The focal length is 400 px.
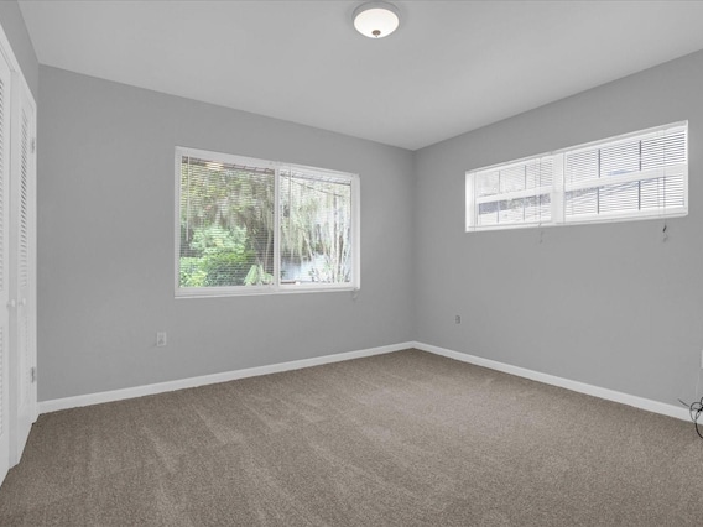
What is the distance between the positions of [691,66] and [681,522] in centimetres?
296

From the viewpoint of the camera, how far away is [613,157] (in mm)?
3298

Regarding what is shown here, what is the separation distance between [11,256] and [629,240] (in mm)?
4205

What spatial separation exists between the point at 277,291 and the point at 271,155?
4.64 ft

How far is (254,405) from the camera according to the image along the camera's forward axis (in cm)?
321

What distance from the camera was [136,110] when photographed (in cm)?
345

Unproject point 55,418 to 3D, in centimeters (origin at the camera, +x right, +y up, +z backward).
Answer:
(-214, -112, -294)

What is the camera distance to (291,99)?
12.1ft

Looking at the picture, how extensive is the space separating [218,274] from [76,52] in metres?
2.00

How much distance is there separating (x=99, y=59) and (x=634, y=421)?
472cm

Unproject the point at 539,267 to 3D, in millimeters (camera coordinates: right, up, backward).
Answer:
(1819, -42, -3815)

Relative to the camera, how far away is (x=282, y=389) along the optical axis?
360 centimetres

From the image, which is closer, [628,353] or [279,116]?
[628,353]

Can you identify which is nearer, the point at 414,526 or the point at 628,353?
the point at 414,526

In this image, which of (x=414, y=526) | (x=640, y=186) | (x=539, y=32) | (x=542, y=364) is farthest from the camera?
(x=542, y=364)

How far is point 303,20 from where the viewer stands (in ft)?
8.15

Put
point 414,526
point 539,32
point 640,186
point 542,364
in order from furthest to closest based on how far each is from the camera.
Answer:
1. point 542,364
2. point 640,186
3. point 539,32
4. point 414,526

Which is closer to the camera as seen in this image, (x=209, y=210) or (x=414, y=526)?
(x=414, y=526)

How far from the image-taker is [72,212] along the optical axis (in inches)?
125

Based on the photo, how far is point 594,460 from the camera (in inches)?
89.0

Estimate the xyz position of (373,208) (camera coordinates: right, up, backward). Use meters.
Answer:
(0.27, 0.68, -4.93)

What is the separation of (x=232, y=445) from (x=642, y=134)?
149 inches

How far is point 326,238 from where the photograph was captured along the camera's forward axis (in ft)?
15.2
